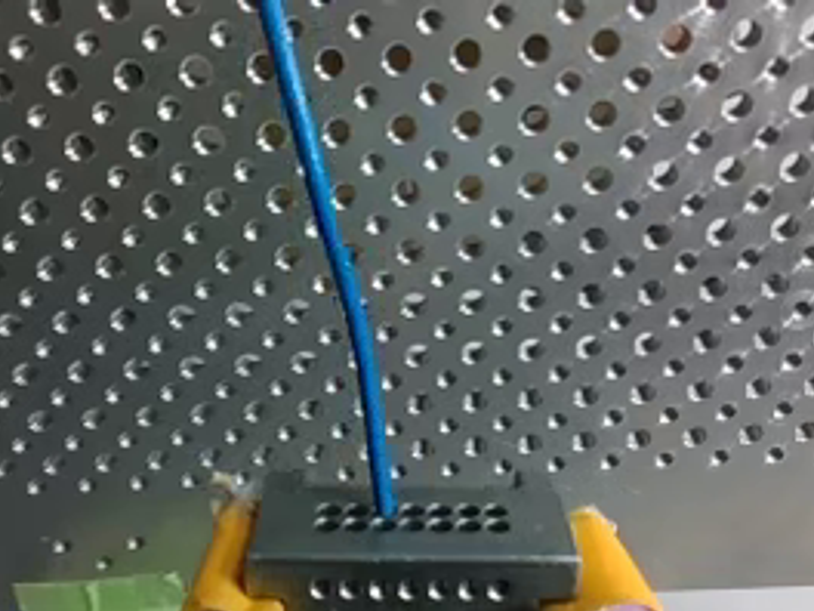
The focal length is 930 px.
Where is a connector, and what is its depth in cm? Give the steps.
Location: (414, 535)
Edge pixels: (251, 548), (575, 558)
Size in the image = √((575 - 251)² + (558 - 548)²) = 324 px
Actual size ≈ 4.4 cm
Depth = focal length × actual size / size in the image = 930 × 4.4 / 324 = 12.6 cm
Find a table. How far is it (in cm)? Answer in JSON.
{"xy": [744, 310], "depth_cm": 31.8}
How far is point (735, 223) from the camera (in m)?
0.299
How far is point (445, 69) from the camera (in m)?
0.275
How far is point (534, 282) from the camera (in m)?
0.311
